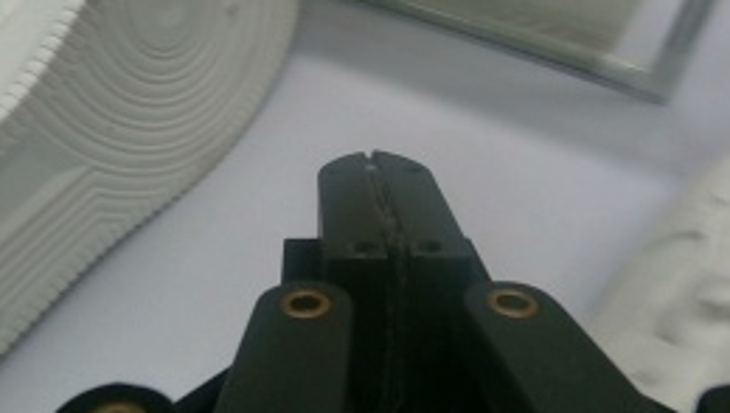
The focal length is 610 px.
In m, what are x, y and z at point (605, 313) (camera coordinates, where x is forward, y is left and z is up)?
(0.200, -0.075, -0.033)

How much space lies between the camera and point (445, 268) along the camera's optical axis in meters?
0.079

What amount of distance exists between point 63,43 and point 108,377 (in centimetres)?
12.4

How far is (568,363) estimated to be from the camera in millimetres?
63

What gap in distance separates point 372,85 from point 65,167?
146 millimetres

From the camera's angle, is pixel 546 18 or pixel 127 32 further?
pixel 546 18

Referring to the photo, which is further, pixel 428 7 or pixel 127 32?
pixel 428 7

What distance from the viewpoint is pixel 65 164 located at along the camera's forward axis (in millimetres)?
212

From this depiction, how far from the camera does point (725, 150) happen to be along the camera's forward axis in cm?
26.0

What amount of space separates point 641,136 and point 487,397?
23.2 cm

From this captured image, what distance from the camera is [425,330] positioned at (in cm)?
8.0

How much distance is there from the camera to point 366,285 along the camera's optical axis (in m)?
0.080

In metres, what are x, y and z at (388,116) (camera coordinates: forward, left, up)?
(0.285, -0.011, 0.042)

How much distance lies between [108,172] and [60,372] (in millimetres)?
79

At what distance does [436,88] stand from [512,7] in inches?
2.61

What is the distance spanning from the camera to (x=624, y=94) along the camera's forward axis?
28.1 cm

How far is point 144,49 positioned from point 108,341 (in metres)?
0.114

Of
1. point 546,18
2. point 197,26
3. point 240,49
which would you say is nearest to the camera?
point 197,26

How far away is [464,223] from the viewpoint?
9.91 inches

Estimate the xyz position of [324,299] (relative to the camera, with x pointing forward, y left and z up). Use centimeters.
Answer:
(7.4, 0.5, -1.1)

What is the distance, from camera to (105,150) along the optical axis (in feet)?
0.734

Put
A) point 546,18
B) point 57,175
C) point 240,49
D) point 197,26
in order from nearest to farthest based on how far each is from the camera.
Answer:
point 57,175 → point 197,26 → point 240,49 → point 546,18

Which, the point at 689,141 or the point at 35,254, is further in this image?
the point at 689,141
